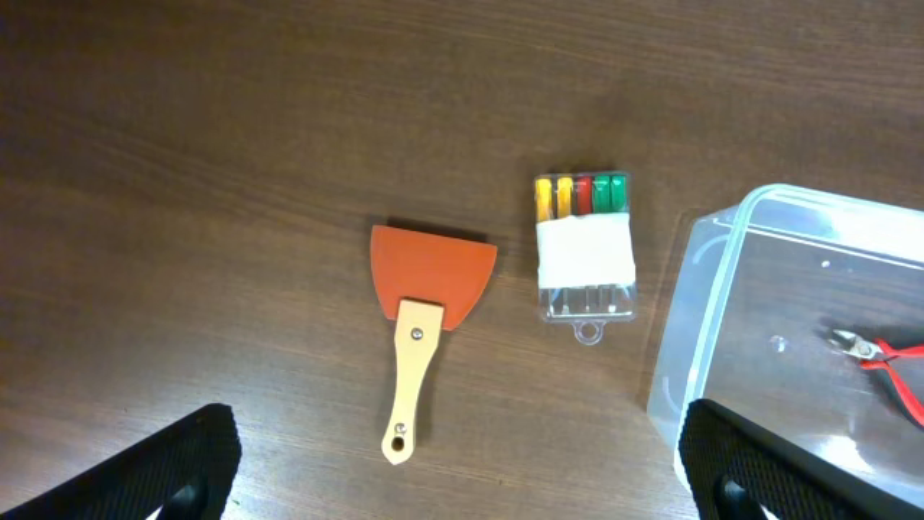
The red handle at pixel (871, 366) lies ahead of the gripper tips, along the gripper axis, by 20.8 cm.
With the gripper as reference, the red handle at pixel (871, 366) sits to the right.
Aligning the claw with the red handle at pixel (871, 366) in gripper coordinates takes 30.6 cm to the right and 15.2 cm down.
